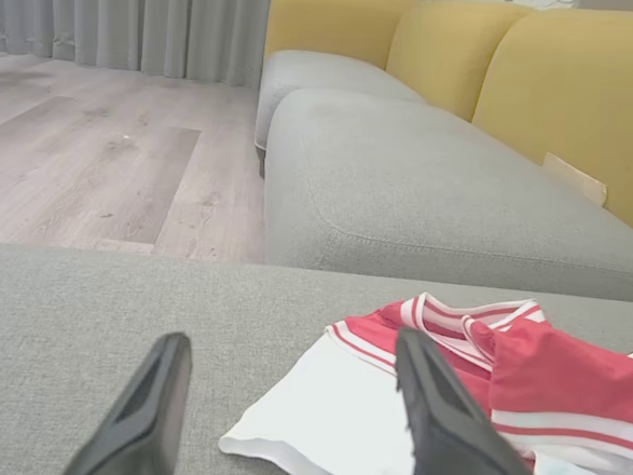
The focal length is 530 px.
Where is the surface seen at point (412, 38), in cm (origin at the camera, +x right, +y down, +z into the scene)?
(42.1, -86.9, 245.3)

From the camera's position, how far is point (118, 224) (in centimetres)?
135.5

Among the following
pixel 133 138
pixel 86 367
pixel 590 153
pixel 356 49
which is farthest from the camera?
pixel 356 49

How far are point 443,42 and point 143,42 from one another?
2277 mm

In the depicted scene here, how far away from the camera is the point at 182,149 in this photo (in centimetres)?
206.8

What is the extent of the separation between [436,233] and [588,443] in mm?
457

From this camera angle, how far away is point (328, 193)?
77.1 cm

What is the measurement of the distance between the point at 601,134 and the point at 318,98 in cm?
67.3

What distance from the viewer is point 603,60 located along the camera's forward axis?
3.685 ft

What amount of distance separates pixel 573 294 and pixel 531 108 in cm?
78.8

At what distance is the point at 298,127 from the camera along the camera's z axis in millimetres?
1193

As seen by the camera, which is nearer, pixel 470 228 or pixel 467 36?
pixel 470 228

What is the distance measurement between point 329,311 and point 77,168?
1.537 metres

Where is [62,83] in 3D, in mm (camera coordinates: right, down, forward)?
(-1370, -828, 2871)

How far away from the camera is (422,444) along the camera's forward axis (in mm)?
81

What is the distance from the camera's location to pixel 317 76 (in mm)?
1936

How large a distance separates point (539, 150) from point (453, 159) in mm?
427

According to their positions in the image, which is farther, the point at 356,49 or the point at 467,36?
the point at 356,49

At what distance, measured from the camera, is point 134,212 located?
1.441m

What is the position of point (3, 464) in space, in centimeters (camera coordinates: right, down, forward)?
(-14.1, 10.2, 21.9)

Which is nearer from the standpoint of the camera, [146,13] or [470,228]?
[470,228]

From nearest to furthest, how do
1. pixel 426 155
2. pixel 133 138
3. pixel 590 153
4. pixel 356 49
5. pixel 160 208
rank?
pixel 426 155, pixel 590 153, pixel 160 208, pixel 133 138, pixel 356 49

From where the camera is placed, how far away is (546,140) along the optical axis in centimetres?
127.1
